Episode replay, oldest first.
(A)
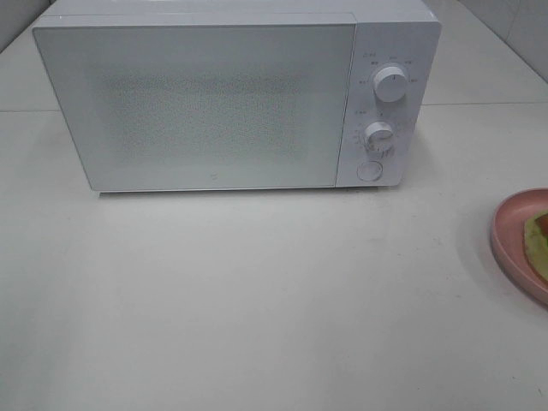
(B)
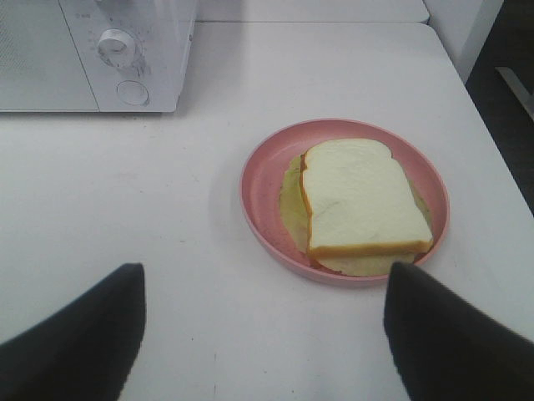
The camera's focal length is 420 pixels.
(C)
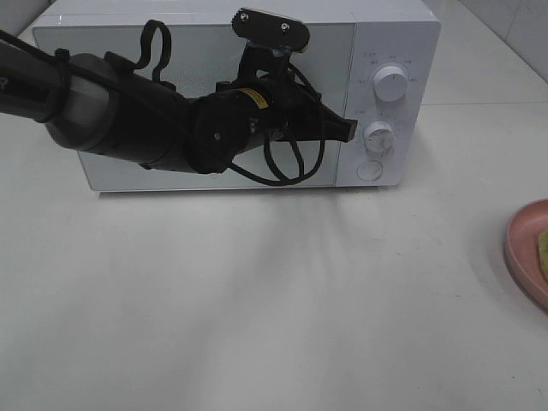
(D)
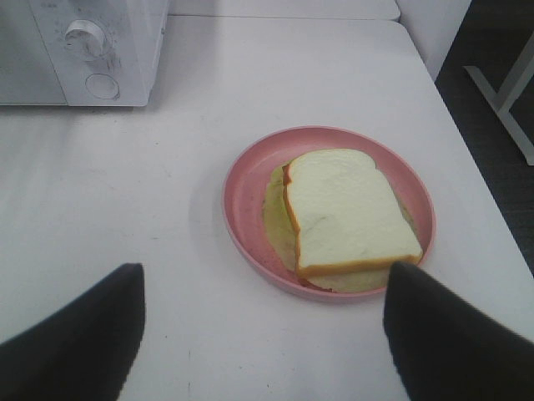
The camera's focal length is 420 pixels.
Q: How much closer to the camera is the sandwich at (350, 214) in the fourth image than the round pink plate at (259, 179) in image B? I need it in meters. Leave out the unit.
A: 0.077
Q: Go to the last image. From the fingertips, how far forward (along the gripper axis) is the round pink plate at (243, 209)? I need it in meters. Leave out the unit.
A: 0.289
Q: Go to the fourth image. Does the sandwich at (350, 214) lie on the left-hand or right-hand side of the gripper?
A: right
